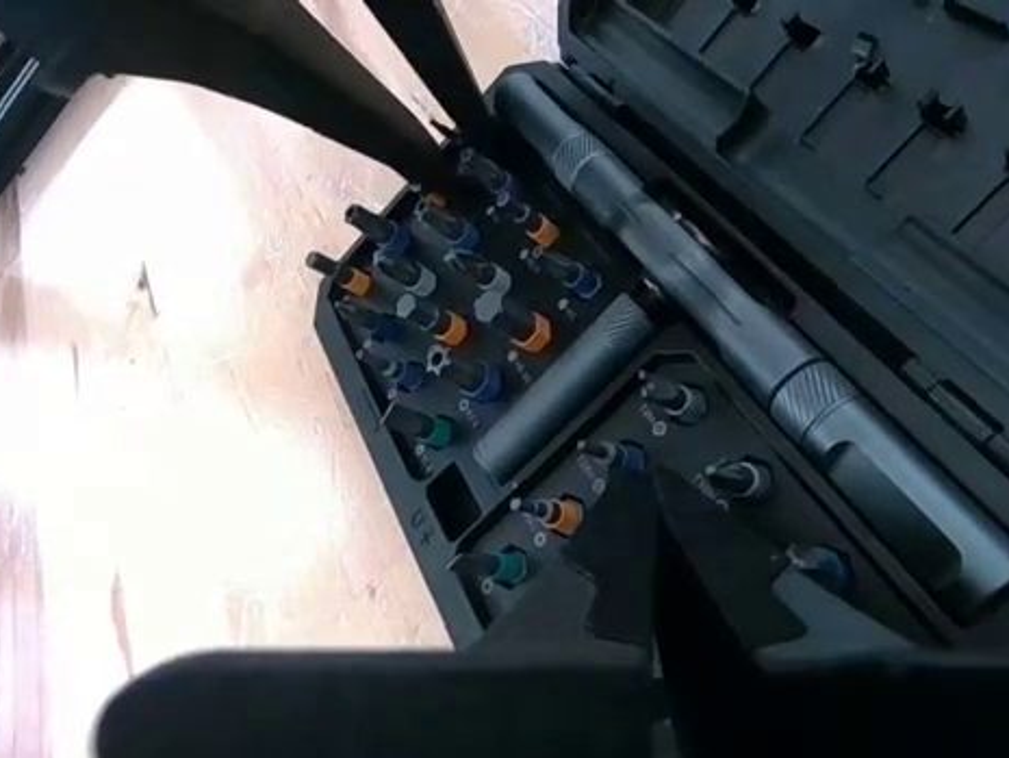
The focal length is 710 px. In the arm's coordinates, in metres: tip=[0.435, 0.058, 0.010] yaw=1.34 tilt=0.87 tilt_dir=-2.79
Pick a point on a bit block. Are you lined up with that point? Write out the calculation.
Bit block: pixel (530, 413)
Where the gripper would land if lowered vertically: (712, 529)
Error right in the image ≈ -0.036 m
Error up in the image ≈ 0.025 m
Image right, in the arm's axes = (cos(yaw), sin(yaw)) = (cos(1.34), sin(1.34)) = (0.229, 0.973)
Image up, in the arm's axes = (-sin(yaw), cos(yaw)) = (-0.973, 0.229)
Move = error right · image right + error up · image up = -0.036 · (0.229, 0.973) + 0.025 · (-0.973, 0.229) = (-0.033, -0.029) m
Goal = tip + move = (0.435, 0.058) + (-0.033, -0.029) = (0.402, 0.029) m
Length of the move = √((-0.033)² + (-0.029)²) = 0.044 m
Lined up (within 0.02 m)? 0.044 ≥ 0.02, so no
